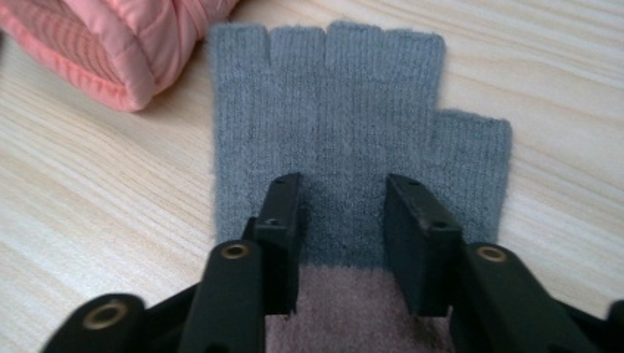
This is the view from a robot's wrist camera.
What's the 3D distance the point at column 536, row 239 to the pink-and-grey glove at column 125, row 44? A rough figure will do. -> 15 centimetres
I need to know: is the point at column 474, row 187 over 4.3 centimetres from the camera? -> yes
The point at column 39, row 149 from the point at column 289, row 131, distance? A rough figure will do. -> 11 centimetres
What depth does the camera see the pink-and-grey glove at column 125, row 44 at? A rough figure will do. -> 10 centimetres
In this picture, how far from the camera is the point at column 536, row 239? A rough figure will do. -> 11 centimetres
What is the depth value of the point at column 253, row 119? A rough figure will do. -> 11 centimetres
